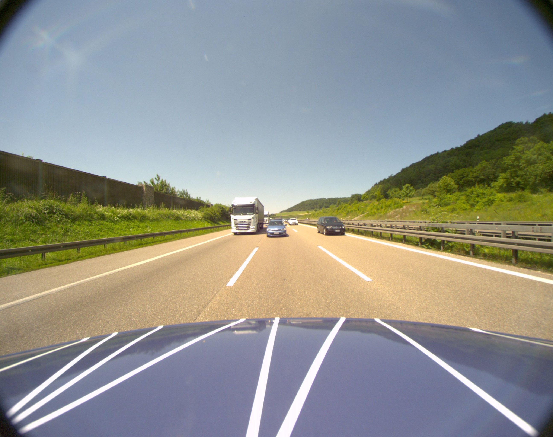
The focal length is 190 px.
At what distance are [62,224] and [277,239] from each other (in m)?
13.5

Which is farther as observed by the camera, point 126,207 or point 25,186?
point 126,207

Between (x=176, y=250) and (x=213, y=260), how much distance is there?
4.24 metres

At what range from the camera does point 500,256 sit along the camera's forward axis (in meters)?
6.66

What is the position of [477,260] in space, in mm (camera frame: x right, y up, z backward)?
(7360, -1480, -7160)

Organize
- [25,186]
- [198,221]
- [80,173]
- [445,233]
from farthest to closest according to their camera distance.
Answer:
[198,221]
[80,173]
[25,186]
[445,233]

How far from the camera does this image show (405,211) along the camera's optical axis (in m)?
50.0

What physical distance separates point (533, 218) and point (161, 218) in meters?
42.4

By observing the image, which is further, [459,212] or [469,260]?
[459,212]

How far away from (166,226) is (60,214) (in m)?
9.81

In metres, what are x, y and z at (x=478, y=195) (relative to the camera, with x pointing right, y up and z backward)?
(34.41, 4.38, -33.35)

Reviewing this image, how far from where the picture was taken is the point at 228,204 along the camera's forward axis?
5398 centimetres

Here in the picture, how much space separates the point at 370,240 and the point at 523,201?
31.7 meters

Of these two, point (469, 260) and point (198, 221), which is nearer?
point (469, 260)

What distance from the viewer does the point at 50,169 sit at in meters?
13.5

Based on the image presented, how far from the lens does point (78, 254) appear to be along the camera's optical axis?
8694 mm

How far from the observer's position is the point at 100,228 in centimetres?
1378

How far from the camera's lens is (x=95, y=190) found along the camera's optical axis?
16916 millimetres

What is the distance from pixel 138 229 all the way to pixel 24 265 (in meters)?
10.6

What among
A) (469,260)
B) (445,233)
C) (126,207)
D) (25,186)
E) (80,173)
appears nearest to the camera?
(469,260)

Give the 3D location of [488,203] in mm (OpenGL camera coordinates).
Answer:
(33858, 2783, -31164)

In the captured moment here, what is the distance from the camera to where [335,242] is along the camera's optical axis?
41.2ft

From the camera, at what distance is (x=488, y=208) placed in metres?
30.6
